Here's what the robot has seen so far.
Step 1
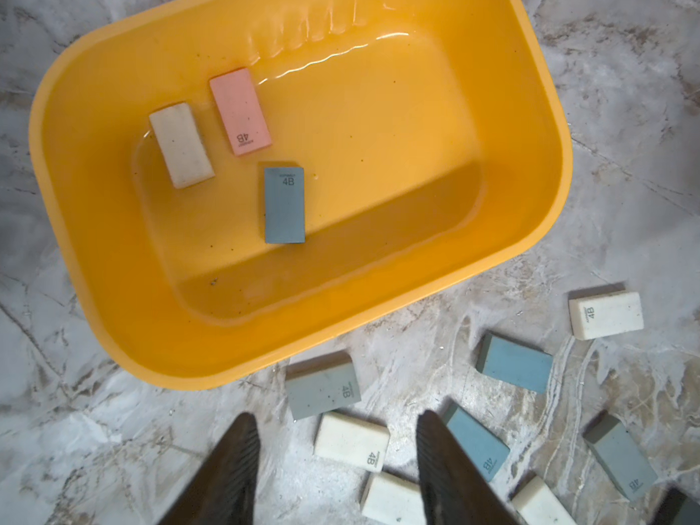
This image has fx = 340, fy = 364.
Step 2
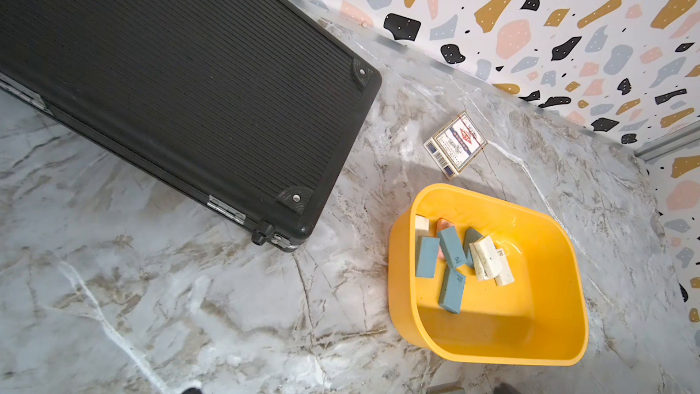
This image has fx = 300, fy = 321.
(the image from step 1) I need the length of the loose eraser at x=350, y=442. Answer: Roughly 0.044 meters.
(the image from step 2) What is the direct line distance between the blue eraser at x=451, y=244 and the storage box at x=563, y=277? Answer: approx 0.156 meters
